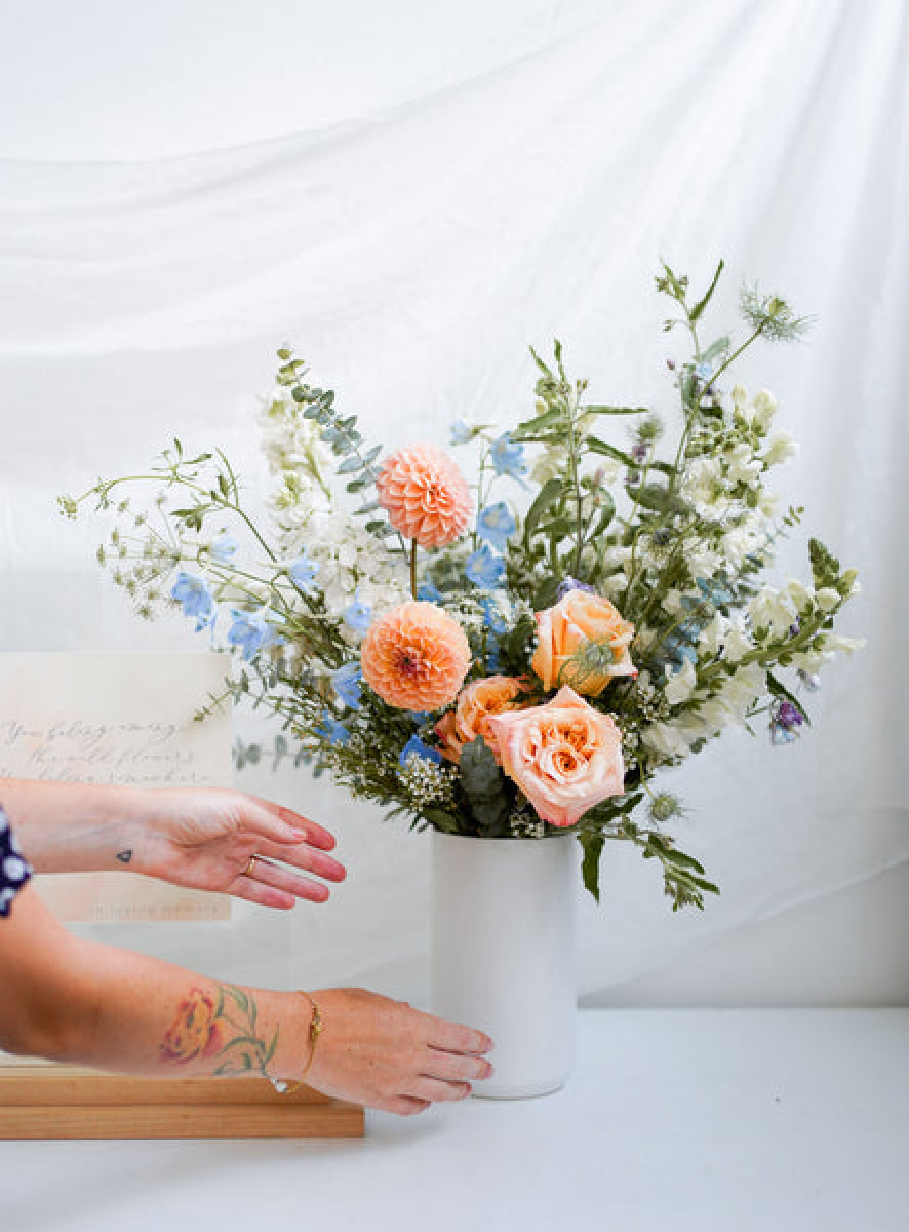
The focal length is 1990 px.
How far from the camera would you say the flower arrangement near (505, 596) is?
approximately 1472 mm
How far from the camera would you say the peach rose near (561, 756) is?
approximately 1378 mm
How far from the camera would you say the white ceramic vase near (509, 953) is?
approximately 1510 mm
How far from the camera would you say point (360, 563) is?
approximately 1457 mm
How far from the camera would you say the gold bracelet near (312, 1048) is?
approximately 1393 mm
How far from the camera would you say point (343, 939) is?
approximately 1753 mm
